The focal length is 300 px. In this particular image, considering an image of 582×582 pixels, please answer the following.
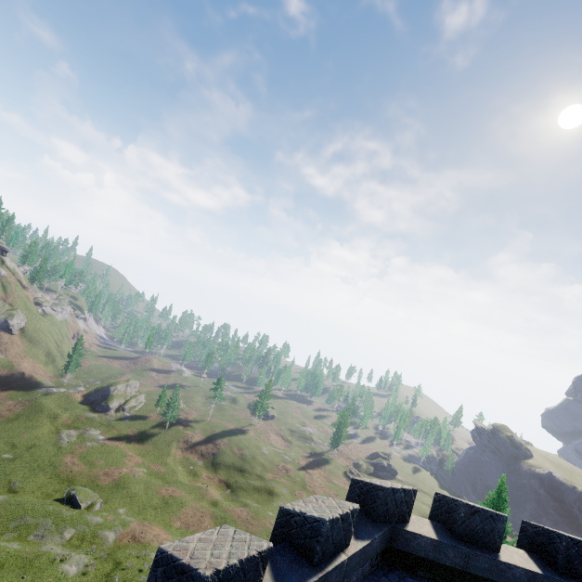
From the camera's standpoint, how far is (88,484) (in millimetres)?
45344

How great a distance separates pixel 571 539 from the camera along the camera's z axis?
333 inches

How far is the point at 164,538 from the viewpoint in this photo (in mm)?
36835

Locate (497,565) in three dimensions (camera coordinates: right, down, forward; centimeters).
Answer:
(565, 752, 810)

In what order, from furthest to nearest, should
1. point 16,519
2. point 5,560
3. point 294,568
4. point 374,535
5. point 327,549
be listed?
point 16,519 → point 5,560 → point 374,535 → point 327,549 → point 294,568

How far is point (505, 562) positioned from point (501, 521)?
0.92 meters

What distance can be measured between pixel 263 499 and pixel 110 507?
26.7m

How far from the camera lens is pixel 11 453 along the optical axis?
4652 cm

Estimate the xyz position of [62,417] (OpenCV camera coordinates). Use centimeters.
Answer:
(-4626, 2572, 6047)

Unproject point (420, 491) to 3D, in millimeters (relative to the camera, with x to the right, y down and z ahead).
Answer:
(34223, 53344, 78707)

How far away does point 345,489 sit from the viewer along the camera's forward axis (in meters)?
67.5

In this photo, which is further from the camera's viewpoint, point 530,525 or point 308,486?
point 308,486

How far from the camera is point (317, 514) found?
626 centimetres

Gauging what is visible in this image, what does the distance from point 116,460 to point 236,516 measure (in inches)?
932

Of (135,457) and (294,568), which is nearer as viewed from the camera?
(294,568)

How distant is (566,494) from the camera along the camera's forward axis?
70.8 m

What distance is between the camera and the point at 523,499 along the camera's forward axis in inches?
3003

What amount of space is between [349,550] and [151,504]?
51170 mm

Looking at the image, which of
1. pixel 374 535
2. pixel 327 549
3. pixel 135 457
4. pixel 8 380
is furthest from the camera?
pixel 8 380

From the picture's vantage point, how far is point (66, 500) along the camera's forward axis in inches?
1514

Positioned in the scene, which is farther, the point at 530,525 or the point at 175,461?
the point at 175,461

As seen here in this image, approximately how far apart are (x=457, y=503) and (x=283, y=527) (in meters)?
5.61

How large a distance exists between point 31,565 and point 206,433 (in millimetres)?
48649
